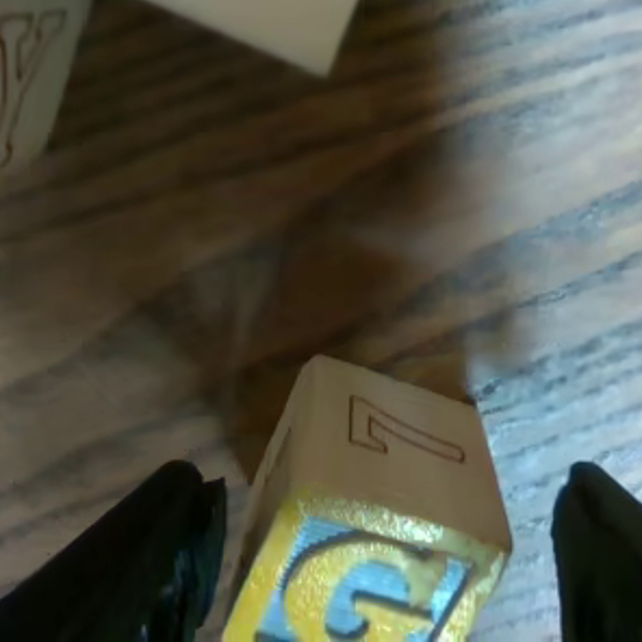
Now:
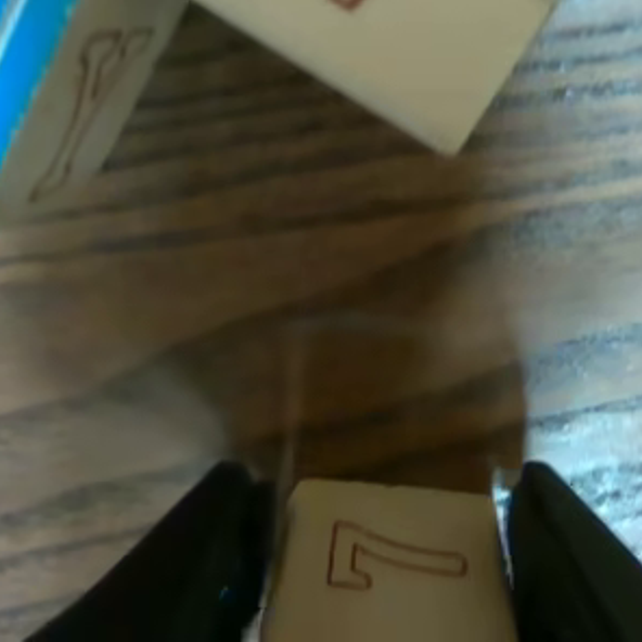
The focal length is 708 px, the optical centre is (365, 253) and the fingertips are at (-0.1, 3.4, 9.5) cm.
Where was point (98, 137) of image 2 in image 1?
[34, 116]
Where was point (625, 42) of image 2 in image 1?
out of view
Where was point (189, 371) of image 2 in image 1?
[158, 324]
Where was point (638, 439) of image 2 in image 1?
[573, 324]
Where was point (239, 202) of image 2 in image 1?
[174, 160]
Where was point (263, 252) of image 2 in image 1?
[205, 203]
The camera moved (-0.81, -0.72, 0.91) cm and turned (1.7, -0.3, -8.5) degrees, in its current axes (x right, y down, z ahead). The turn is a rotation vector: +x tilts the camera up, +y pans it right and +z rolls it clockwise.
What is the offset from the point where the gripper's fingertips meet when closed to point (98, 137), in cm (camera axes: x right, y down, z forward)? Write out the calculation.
Same point in image 1: (34, 116)
Lens distortion: small
Corrected for the turn = (34, 116) rotated by (-1.7, 0.3, 8.5) degrees = (63, 91)
Shift in y = 91 - 137 = -46 px
Pixels from centre = 91 - 253 = -162 px
Depth = (focal length × move down - pixels from centre × move ahead) / shift = (708 × (-0.72) - (-162) × 0.91) / (-46) = (-509.76 - (-147.42)) / (-46) = -362.34 / (-46) = 7.9 cm
Right of the camera = (x - centre x) × depth / focal length = (98 - 365) × 7.9 / 708 = -3.0 cm
Down from the camera = (y - centre y) × depth / focal length = (137 - 253) × 7.9 / 708 = -1.3 cm
Offset = (right, down, depth) - fingertips = (-3.0, -1.3, 7.9) - (-0.1, 3.4, 9.5) = (-2.9, -4.7, -1.6) cm
Would closing now pinch that exact spot? no
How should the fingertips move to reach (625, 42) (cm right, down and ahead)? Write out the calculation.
Same point in image 1: out of view, so can't triangulate
Depth ≈ 8.1 cm
Right of the camera = (x - centre x) × depth / focal length = (625 - 365) × 8.1 / 708 = 3.0 cm
Down from the camera = (y - centre y) × depth / focal length = (42 - 253) × 8.1 / 708 = -2.4 cm
Offset = (right, down, depth) - fingertips = (3.0, -2.4, 8.1) - (-0.1, 3.4, 9.5) = (3.1, -5.8, -1.4) cm
Would closing now pinch that exact spot? no
